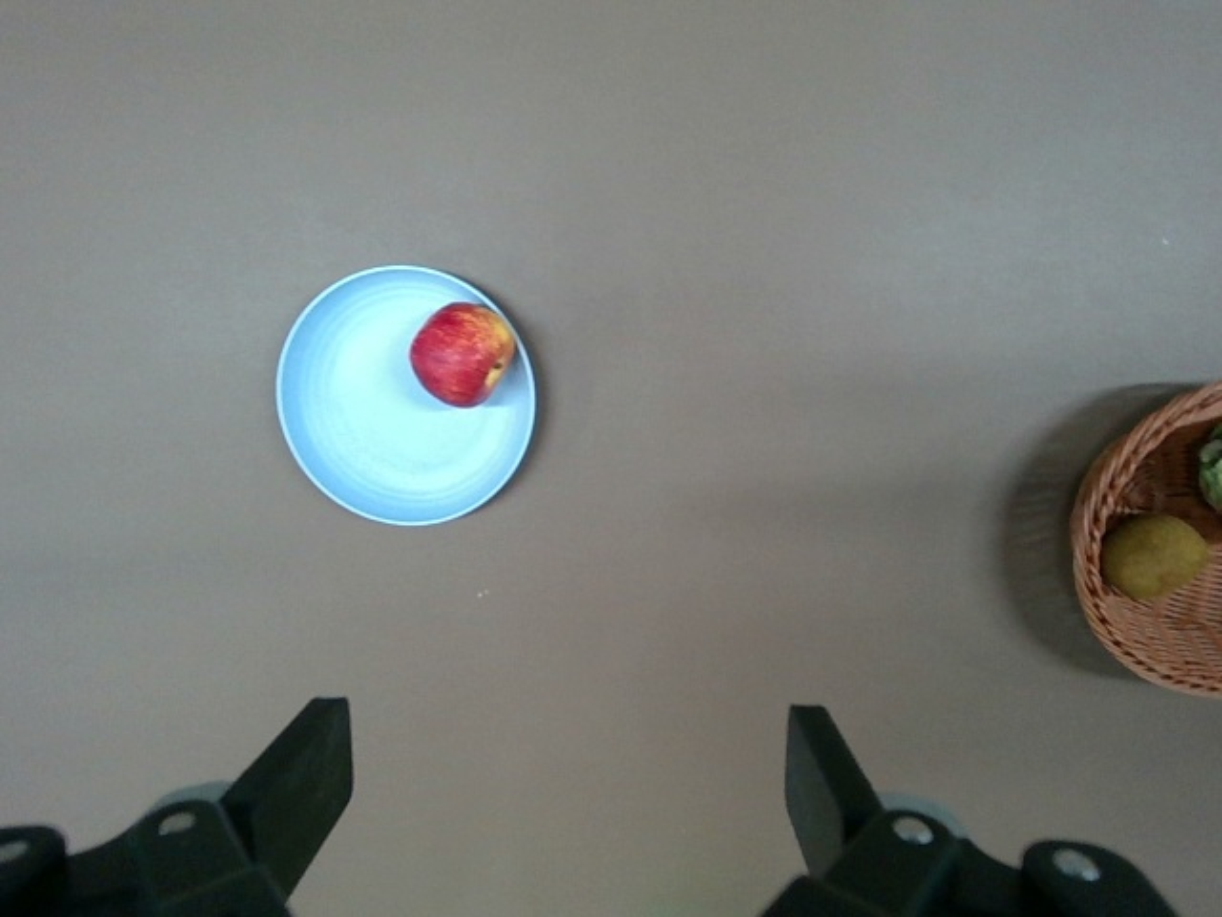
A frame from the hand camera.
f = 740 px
Edge to edge, how wide is the apple? I need it in centimeters.
=> I'd say 6.5 centimeters.
i need the depth for the brown wicker basket
I need it in centimeters.
=> About 58.3 centimeters.
